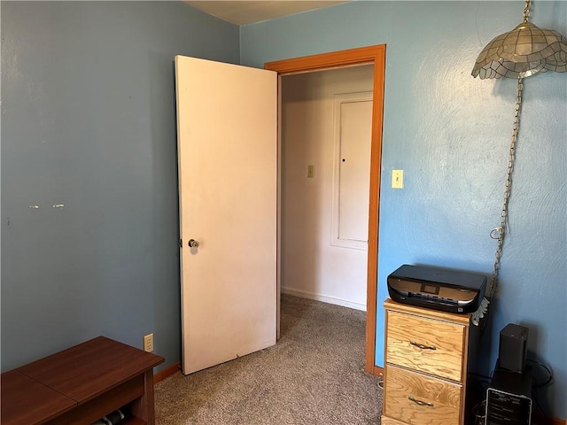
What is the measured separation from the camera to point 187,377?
2520mm

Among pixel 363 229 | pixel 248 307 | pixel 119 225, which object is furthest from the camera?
pixel 363 229

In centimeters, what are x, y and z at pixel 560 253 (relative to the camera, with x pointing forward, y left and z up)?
(200, -134, -20)

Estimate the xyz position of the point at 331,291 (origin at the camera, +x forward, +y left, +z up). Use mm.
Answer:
(3877, -452, -743)

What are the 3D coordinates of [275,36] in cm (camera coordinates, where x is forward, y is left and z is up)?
(276, 6, 117)

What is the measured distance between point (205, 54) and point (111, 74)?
2.38 ft

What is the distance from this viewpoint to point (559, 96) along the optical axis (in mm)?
1925

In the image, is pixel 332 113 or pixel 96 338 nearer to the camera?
pixel 96 338

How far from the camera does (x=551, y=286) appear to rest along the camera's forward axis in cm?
204

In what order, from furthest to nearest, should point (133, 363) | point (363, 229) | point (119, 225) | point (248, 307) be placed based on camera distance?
1. point (363, 229)
2. point (248, 307)
3. point (119, 225)
4. point (133, 363)

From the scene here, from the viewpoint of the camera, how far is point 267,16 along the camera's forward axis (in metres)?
2.70

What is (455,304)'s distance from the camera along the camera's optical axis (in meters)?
1.84

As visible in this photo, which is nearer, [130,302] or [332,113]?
[130,302]

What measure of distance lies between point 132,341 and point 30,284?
69cm

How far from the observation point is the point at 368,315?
2.57m

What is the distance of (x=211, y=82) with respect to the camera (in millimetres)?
2436

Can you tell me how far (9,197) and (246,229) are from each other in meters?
1.35

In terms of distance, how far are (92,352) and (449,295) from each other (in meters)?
1.66

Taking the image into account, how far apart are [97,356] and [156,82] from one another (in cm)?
146

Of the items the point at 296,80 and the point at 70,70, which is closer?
the point at 70,70

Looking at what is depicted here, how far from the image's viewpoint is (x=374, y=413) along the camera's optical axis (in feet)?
7.16

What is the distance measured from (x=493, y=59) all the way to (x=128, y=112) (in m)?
1.78

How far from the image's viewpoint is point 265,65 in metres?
2.84
